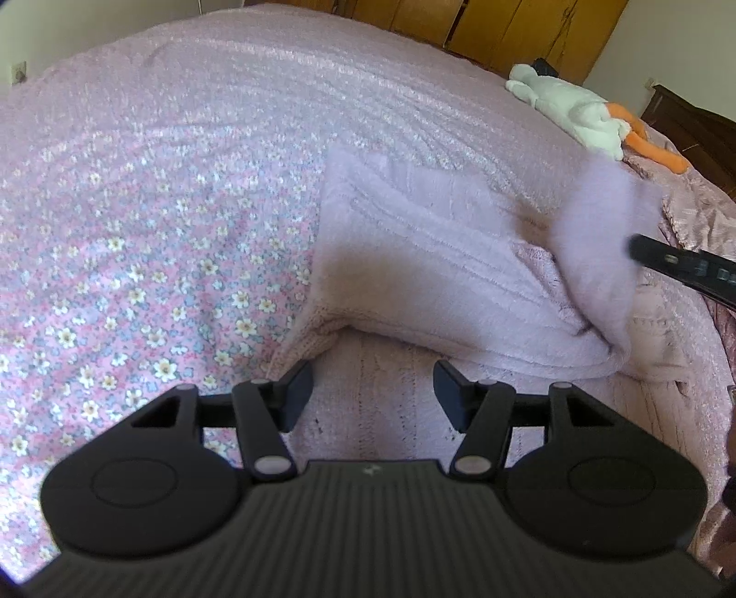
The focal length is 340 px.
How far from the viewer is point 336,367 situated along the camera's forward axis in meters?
0.183

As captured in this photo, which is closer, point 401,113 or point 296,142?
point 296,142

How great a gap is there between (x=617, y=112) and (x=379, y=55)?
0.770 m

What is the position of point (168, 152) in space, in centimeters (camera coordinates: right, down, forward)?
(-18.3, -11.7, 25.1)

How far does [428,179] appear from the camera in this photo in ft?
1.088

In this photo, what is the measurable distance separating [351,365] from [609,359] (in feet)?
0.753

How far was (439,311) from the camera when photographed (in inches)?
8.91

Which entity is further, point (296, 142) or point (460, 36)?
point (460, 36)

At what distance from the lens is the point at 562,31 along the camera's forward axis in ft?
6.190

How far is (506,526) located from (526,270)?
26.4cm

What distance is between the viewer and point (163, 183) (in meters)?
0.228

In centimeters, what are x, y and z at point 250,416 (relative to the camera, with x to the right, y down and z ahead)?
(-3.1, 3.3, 7.7)

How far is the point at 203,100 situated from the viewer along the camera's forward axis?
32.3 cm

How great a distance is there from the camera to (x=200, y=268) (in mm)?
193

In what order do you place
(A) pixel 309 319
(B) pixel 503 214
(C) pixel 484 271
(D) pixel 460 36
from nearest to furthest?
(A) pixel 309 319, (C) pixel 484 271, (B) pixel 503 214, (D) pixel 460 36

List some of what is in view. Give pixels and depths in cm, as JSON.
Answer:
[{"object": "pale lilac knitted sweater", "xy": [414, 276], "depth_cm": 23.9}, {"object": "bed", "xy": [161, 207], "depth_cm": 21.2}]

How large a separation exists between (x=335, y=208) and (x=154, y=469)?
0.230 metres

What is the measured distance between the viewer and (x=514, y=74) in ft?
4.198
